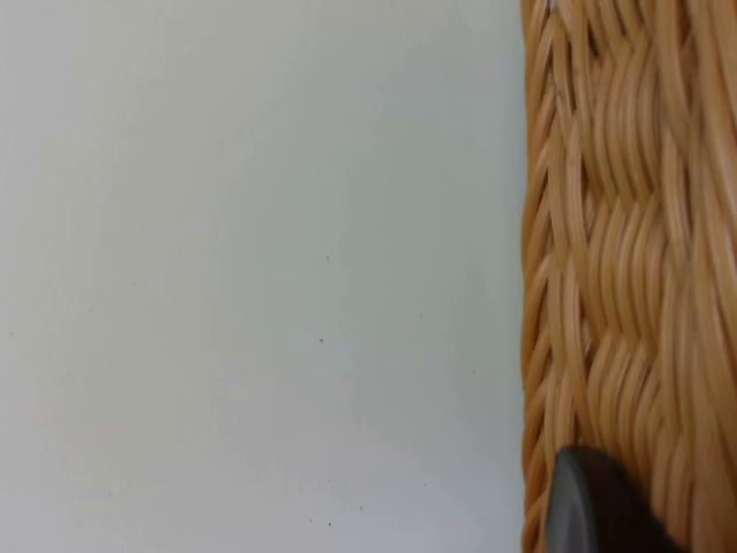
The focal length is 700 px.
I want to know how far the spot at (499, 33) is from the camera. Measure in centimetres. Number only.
26.2
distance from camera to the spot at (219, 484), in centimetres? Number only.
21.6
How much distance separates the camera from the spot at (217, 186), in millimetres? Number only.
222
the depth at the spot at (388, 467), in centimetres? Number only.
23.7
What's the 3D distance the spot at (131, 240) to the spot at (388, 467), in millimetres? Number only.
110
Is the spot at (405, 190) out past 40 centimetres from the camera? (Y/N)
N.
